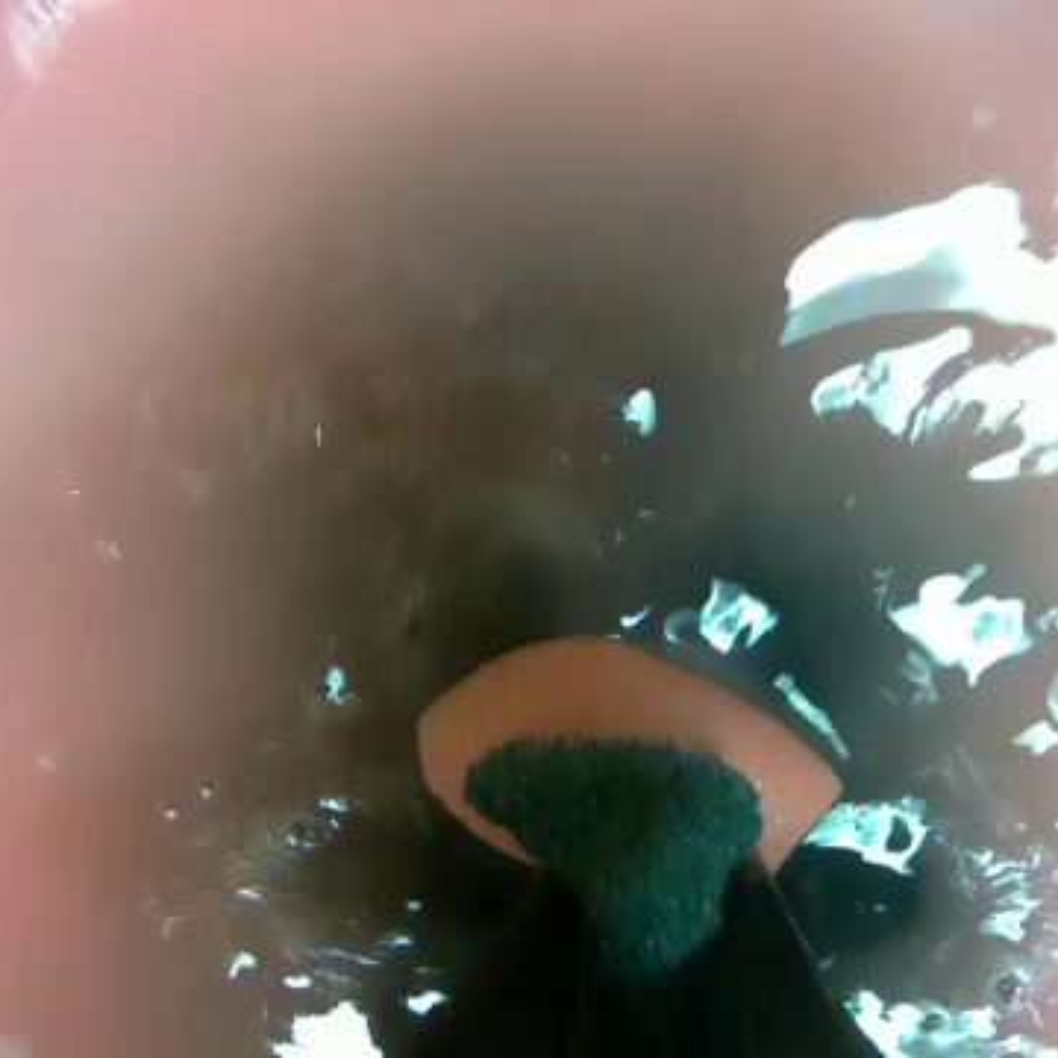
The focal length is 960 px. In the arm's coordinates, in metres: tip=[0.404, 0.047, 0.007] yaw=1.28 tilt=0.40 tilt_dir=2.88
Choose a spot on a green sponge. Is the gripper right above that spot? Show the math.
Green sponge: at (633, 812)
Spot straight below the gripper: (638, 839)
Gap right in the picture ≈ 0.000 m
Gap up in the picture ≈ 0.011 m
Picture right, in the arm's axes = (cos(yaw), sin(yaw)) = (cos(1.28), sin(1.28)) = (0.287, 0.958)
Picture up, in the arm's axes = (-sin(yaw), cos(yaw)) = (-0.958, 0.287)
Move = gap right × picture right + gap up × picture up = 0.000 × (0.287, 0.958) + 0.011 × (-0.958, 0.287) = (-0.011, 0.003) m
Goal = tip + move = (0.404, 0.047) + (-0.011, 0.003) = (0.393, 0.050) m
Length of the move = √((-0.011)² + 0.003²) = 0.011 m
Lined up (within 0.02 m)? 0.011 < 0.02, so yes
